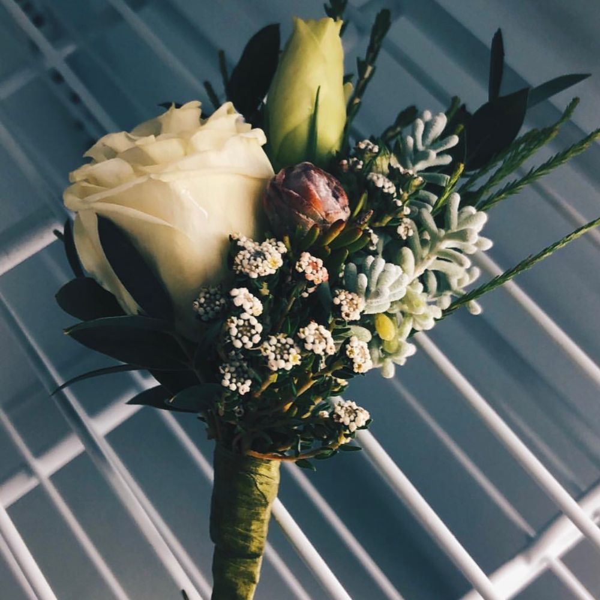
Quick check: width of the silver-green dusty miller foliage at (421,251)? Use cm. 3.4 cm
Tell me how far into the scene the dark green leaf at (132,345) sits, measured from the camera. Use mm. 243 mm
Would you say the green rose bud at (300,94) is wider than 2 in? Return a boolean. false
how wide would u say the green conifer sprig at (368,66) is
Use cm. 0.5 cm
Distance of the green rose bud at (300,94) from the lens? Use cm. 24.3 cm
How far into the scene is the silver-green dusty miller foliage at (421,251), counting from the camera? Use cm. 24.2 cm
